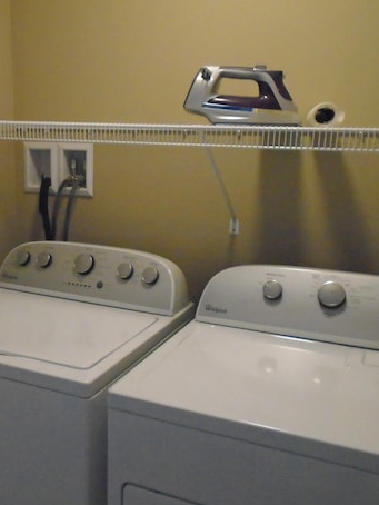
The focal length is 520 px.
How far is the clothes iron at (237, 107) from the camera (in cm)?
122.9
